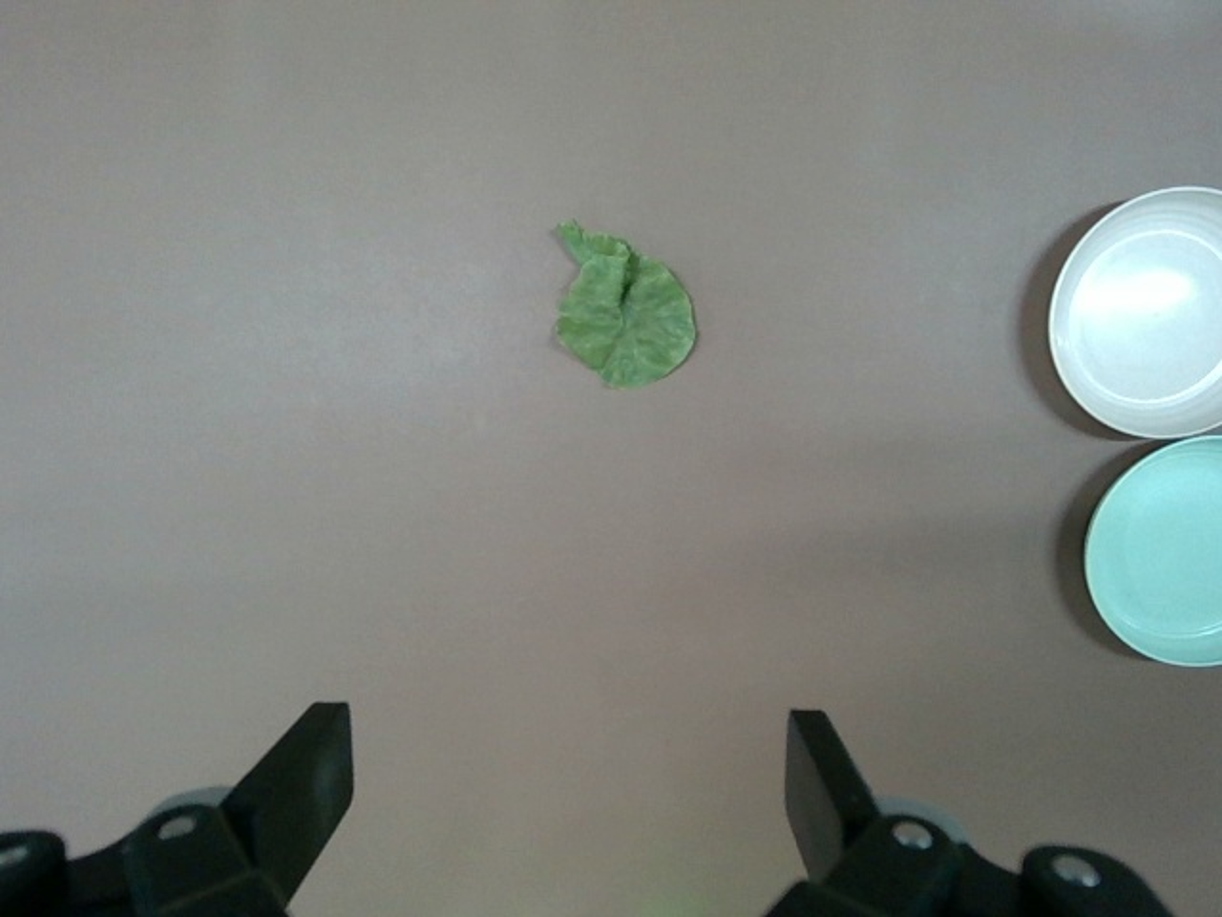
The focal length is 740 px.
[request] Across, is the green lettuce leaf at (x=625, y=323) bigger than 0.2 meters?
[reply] no
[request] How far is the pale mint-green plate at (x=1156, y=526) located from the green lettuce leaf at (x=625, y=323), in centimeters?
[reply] 48.4 centimeters
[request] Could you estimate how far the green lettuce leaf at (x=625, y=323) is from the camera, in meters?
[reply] 0.623 meters
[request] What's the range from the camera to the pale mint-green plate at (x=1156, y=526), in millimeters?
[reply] 625 millimeters
